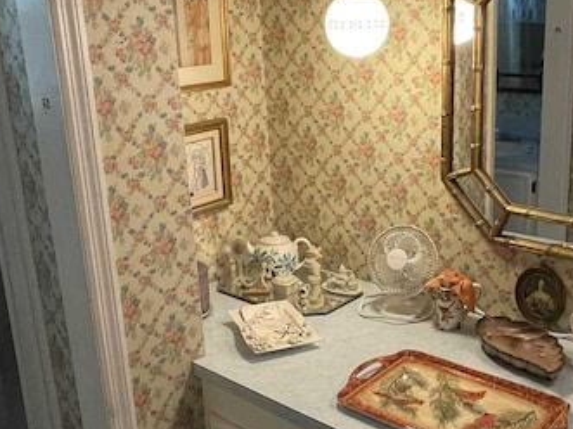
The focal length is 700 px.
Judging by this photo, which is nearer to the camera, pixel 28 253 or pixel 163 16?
pixel 163 16

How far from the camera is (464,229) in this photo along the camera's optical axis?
178 centimetres

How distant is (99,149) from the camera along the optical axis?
1.44m

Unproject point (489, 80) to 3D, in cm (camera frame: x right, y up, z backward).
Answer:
(48, 32, -163)

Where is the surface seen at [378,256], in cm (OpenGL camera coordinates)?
(25, -11, -186)

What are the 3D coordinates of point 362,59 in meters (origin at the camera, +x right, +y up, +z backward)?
(0.21, 0.42, -1.88)

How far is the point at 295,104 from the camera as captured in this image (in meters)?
2.08

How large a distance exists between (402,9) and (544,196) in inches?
23.2

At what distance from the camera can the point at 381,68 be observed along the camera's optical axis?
1.85m

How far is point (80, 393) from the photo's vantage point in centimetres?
168

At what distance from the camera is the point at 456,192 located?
69.2 inches

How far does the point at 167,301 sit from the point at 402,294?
63cm

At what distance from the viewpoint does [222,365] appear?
1.67 m

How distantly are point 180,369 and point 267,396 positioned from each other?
273 millimetres

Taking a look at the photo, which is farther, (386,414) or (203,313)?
(203,313)

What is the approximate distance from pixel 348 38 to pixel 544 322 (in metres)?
0.83

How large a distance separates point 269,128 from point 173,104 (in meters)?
0.63

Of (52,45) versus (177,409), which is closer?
(52,45)

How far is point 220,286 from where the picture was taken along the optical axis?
213cm

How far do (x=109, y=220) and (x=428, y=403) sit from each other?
75 cm

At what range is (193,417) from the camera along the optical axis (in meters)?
1.76
